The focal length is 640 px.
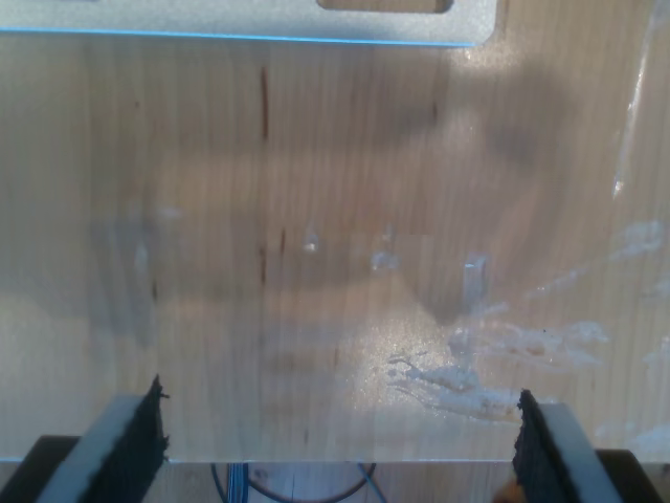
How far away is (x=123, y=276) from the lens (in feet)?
0.53

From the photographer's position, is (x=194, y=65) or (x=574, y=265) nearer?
(x=194, y=65)

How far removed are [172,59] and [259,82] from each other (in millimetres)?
20

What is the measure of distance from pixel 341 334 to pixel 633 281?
8.0 centimetres

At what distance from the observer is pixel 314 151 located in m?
0.16

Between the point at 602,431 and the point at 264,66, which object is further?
the point at 602,431

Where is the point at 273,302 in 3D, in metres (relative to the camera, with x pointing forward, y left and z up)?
(0.167, 0.018, -0.014)

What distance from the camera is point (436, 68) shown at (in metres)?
0.15

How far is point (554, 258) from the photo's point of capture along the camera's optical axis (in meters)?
0.17

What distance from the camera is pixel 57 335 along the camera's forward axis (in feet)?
0.54

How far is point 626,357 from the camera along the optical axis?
180mm

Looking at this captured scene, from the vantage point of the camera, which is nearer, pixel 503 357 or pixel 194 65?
pixel 194 65

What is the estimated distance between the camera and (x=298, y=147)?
0.511ft

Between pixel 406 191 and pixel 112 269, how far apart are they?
77mm

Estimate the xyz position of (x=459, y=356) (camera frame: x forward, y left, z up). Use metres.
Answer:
(0.176, -0.032, -0.030)

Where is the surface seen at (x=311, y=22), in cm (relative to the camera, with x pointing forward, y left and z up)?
(14.4, 0.7, 5.1)

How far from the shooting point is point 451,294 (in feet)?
0.56

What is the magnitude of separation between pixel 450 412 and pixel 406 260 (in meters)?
0.05

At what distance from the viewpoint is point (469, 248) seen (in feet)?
0.55

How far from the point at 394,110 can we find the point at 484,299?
5.6 cm

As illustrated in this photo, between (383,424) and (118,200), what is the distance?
0.305 ft
